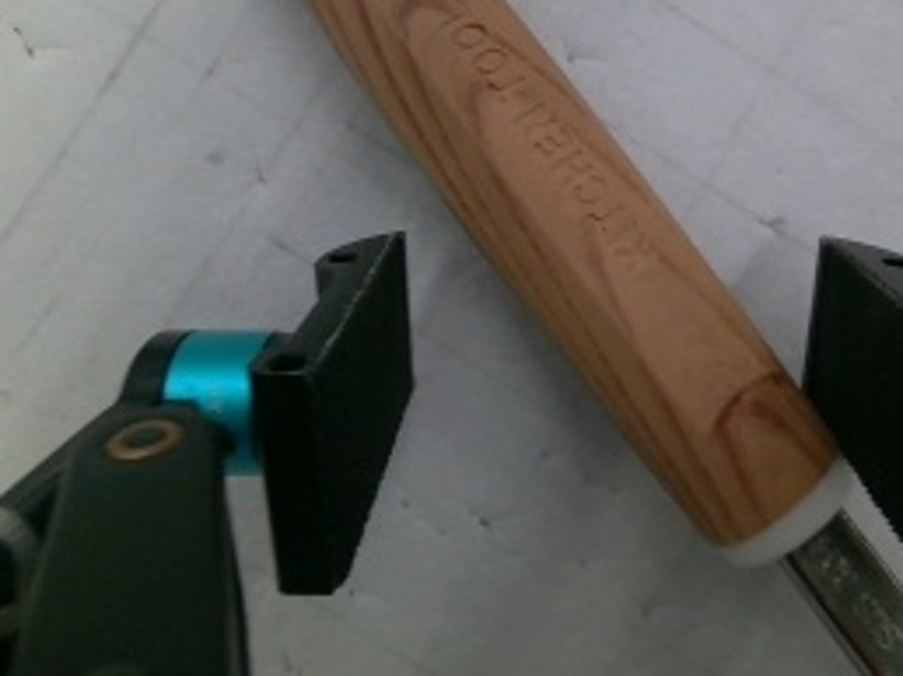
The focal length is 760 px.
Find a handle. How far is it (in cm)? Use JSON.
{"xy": [551, 197], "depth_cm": 8.9}
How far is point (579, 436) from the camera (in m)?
0.107
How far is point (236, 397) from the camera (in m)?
0.071
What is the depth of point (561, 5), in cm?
11.0
